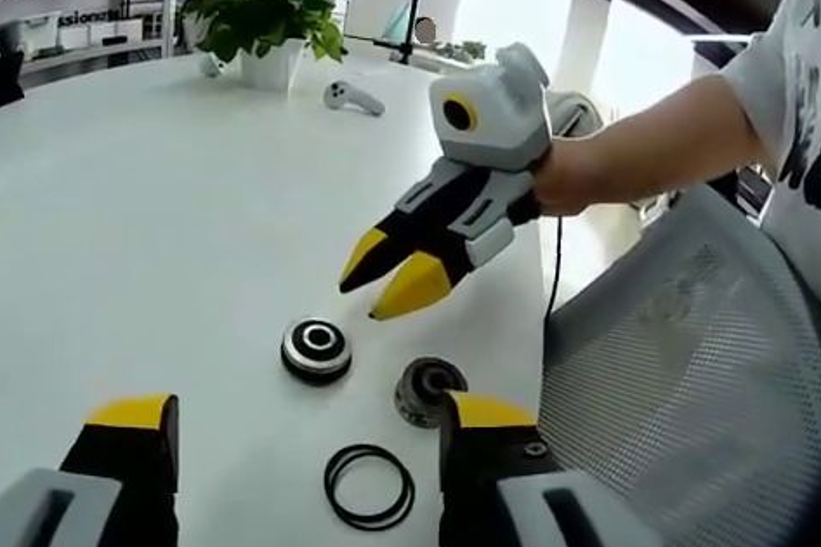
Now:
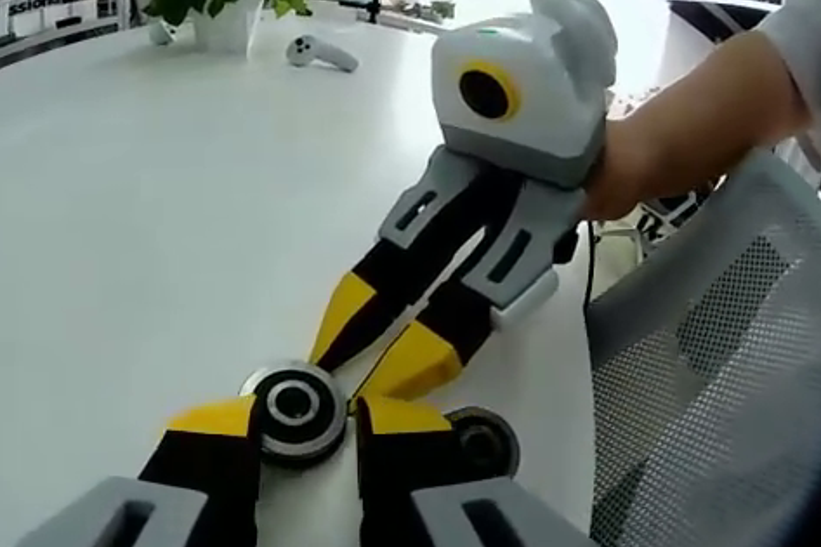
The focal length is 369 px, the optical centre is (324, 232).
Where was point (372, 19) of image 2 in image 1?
[404, 60]
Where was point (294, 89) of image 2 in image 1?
[328, 127]
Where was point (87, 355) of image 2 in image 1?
[172, 307]
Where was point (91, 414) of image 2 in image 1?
[173, 344]
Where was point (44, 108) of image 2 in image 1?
[111, 125]
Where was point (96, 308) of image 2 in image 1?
[178, 278]
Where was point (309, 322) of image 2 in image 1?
[331, 298]
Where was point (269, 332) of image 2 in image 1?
[303, 302]
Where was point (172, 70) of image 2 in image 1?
[221, 100]
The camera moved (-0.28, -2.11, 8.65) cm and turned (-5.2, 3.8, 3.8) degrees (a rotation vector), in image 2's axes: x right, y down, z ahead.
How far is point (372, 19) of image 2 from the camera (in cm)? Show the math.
Match in image 1: (404, 60)
Lens distortion: too large to triangulate
Depth by eye: about 180.6 cm
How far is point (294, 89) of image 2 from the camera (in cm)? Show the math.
Match in image 1: (328, 127)
Lens distortion: small
Without the rotation = (328, 127) rotated by (5.2, -3.8, -3.8) degrees = (295, 90)
Shift in x = 295 - 294 = 1 px, too small to triangulate
Depth by eye: about 49.2 cm
